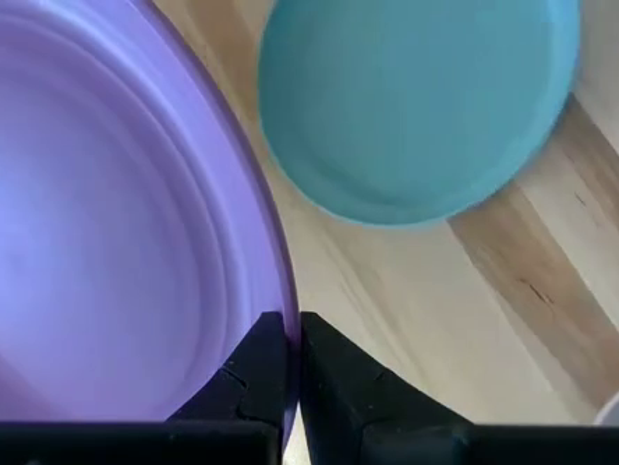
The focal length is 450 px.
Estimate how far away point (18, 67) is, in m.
0.124
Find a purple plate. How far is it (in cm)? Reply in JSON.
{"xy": [48, 267], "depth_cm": 15.3}
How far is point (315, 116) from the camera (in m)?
0.315
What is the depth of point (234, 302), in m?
0.122
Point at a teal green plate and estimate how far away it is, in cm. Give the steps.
Location: (416, 85)
Endpoints: (261, 113), (559, 113)
Apparent size = 559 - 261 = 298 px
Physical size: about 18.0 cm
Depth = focal length * physical size / apparent size = 450 * 18.0 / 298 = 27.2 cm
